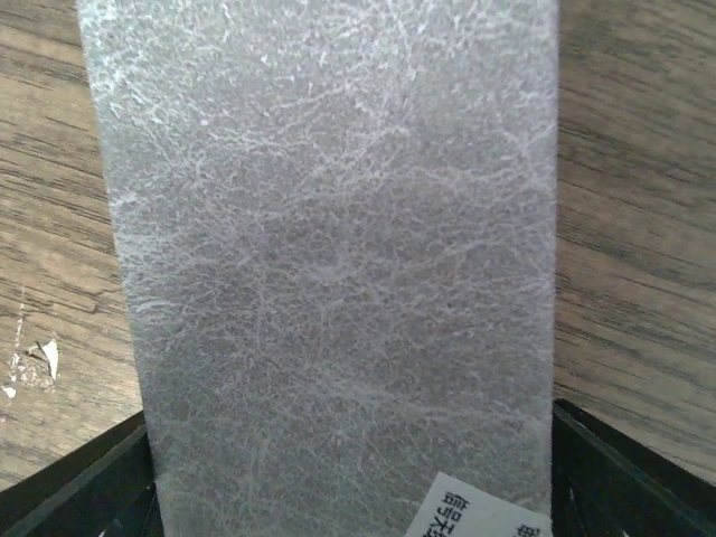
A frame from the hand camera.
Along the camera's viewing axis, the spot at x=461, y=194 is 0.060 m out.
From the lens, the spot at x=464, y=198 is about 0.060 m away.
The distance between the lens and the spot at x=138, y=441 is 0.074 m.
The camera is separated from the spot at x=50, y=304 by 0.111 m.
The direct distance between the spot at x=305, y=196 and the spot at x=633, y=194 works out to 0.067 m.
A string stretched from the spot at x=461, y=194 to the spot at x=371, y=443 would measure 0.041 m.
